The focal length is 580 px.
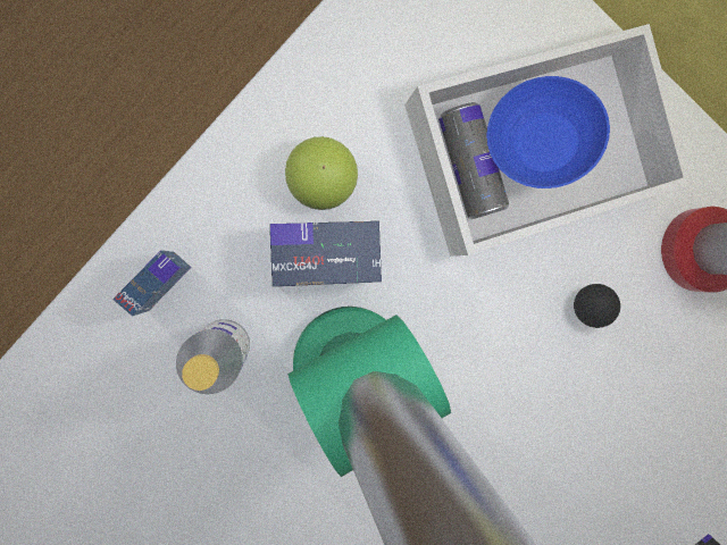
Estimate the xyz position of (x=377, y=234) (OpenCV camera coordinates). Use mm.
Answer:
(16, -42, 648)

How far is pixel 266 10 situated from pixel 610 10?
0.986 m

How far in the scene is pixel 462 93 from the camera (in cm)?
71.8

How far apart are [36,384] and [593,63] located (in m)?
0.793

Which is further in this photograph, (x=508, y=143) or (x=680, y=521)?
(x=680, y=521)

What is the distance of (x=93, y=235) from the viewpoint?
1.549m

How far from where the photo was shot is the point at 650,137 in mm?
734

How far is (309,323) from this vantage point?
0.711m

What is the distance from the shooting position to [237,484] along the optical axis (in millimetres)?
707

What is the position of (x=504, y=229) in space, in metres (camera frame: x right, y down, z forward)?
(0.183, -0.055, 0.743)

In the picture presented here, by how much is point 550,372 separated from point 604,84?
389mm

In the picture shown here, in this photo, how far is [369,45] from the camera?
28.43 inches

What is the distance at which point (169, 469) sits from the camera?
2.285ft

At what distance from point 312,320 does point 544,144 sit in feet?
1.165

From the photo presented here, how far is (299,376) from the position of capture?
50.9 centimetres

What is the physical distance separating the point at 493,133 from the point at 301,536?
54.6cm

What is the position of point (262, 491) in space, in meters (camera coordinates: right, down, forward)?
(-0.122, 0.266, 0.710)

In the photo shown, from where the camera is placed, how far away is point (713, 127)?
2.570ft

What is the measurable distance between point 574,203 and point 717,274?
204 millimetres
